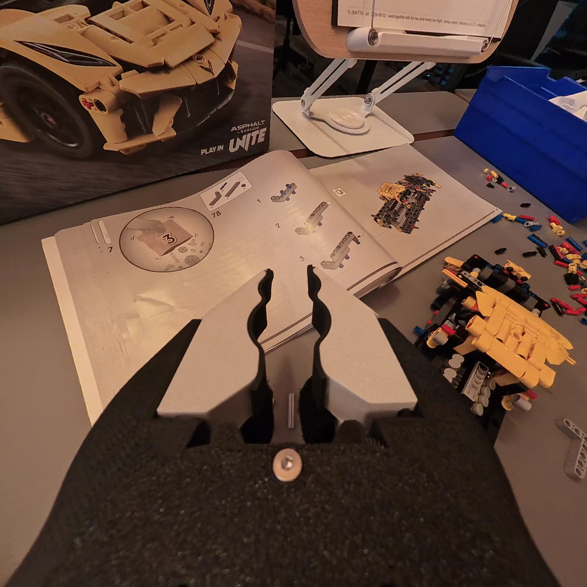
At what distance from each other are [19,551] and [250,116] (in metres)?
0.392

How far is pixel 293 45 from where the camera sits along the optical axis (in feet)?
7.033

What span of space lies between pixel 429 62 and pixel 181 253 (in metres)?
0.397

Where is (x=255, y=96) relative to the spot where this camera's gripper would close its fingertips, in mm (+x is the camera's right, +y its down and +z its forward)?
(-43, -210, 127)

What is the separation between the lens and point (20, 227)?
0.222 m

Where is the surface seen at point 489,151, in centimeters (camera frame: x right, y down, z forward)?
(35.7, -25.9, 44.8)

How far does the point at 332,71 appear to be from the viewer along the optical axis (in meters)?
0.331

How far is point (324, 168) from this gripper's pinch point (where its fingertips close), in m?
0.258

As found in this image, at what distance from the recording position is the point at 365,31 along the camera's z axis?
0.797ft

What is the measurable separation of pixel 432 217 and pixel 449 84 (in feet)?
1.810

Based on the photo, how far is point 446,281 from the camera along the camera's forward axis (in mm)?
255

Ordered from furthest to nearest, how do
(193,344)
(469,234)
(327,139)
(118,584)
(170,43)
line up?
1. (327,139)
2. (469,234)
3. (170,43)
4. (193,344)
5. (118,584)

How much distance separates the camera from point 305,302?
0.716 feet

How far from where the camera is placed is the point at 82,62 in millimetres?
182

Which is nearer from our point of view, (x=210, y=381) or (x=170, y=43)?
(x=210, y=381)

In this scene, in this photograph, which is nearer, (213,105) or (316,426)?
(316,426)

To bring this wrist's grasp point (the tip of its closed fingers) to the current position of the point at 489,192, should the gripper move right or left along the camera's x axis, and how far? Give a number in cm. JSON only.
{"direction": "right", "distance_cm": 31.8}

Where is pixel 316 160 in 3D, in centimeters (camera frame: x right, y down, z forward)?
(3.4, -19.5, 36.1)

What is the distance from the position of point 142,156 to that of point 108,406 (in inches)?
10.67

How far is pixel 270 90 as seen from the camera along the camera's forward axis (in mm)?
286

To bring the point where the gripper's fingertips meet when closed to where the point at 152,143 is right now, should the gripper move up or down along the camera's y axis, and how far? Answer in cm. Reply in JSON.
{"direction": "up", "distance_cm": 13.6}

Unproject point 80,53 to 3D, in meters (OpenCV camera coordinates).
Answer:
(-0.154, -0.174, 0.178)

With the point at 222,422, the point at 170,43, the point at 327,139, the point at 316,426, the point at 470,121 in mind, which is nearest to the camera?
the point at 222,422

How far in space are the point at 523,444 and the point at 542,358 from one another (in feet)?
0.287

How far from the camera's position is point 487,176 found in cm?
42.5

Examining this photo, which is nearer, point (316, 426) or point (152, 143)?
point (316, 426)

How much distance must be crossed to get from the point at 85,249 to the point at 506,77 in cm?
62.9
